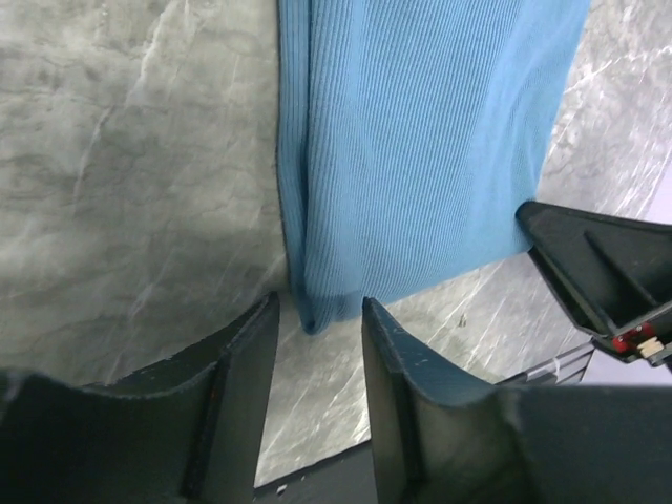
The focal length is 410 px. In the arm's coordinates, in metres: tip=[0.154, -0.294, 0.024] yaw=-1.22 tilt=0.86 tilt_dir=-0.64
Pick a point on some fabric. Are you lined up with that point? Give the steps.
Fabric: at (418, 104)
Where the gripper would land if it went straight down: (313, 300)
Gap right in the image ≈ 0.051 m
Gap up in the image ≈ 0.066 m
Image right, in the arm's axes = (cos(yaw), sin(yaw)) = (cos(-1.22), sin(-1.22)) = (0.344, -0.939)
Image up, in the arm's axes = (-sin(yaw), cos(yaw)) = (0.939, 0.344)
Move = gap right × image right + gap up × image up = 0.051 × (0.344, -0.939) + 0.066 × (0.939, 0.344) = (0.080, -0.025) m
New position = tip + move = (0.154, -0.294) + (0.080, -0.025) = (0.234, -0.319) m
Length of the move = √(0.080² + (-0.025)²) = 0.084 m
Lined up (within 0.02 m)? 0.084 ≥ 0.02, so no
